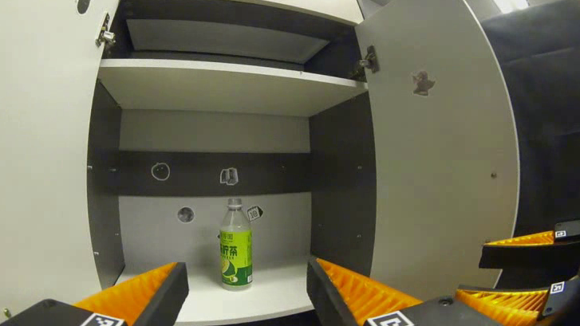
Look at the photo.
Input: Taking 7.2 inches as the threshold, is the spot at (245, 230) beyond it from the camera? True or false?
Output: True.
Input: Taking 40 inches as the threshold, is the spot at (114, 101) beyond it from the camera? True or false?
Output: False.
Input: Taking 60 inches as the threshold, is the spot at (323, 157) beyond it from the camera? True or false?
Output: False.
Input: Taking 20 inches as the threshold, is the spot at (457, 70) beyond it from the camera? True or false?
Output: False.
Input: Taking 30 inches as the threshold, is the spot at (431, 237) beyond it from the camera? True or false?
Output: False.
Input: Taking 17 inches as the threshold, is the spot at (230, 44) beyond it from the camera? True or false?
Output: True.
